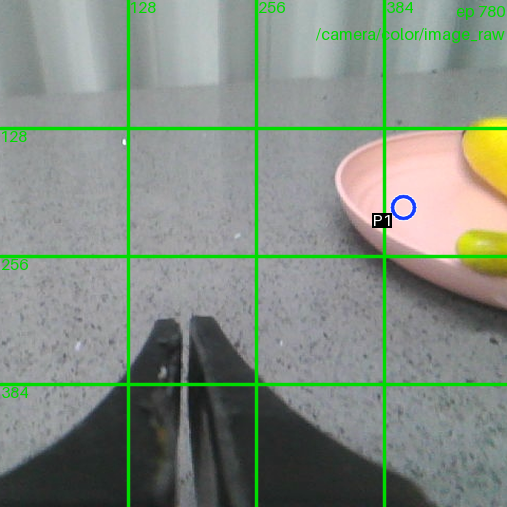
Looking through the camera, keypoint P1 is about 12.7 inches away.
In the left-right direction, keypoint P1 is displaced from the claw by 5.5 inches right.
